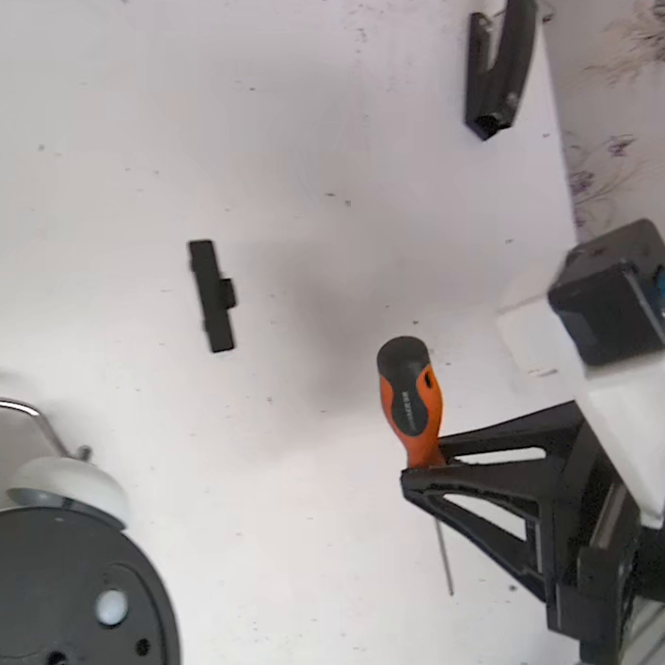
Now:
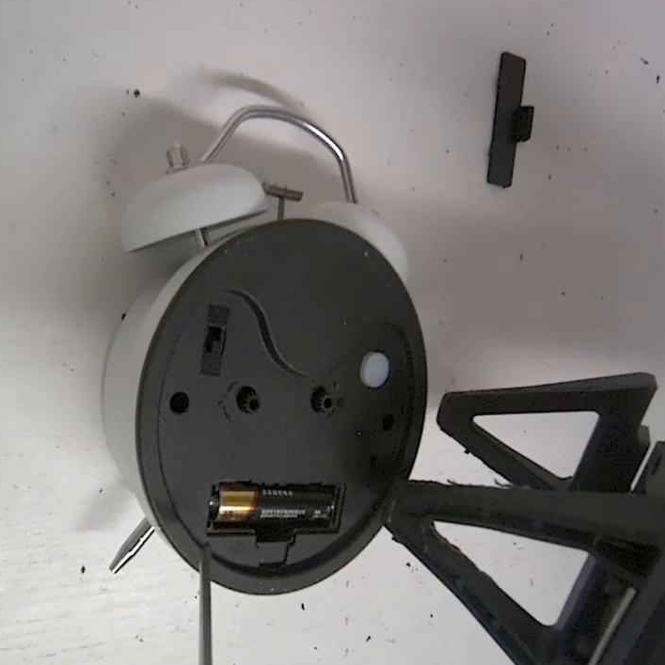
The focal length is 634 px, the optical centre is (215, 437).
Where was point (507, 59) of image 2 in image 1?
[194, 245]
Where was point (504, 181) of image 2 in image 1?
[228, 344]
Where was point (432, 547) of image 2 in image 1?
moved
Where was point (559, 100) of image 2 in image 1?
[257, 257]
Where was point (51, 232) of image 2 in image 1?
out of view
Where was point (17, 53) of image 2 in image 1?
out of view
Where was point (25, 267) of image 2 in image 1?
out of view
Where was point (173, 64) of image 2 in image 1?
out of view
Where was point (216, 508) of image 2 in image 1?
out of view
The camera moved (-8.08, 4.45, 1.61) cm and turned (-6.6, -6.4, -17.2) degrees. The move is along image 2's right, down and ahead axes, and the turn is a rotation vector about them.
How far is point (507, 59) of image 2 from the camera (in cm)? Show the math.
In image 1: (194, 245)
Lens distortion: small, but non-square pixels can throw off triangulation
Depth ≈ 30.4 cm
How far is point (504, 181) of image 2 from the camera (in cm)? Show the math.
In image 1: (228, 344)
Lens distortion: small, but non-square pixels can throw off triangulation
Depth ≈ 31.5 cm
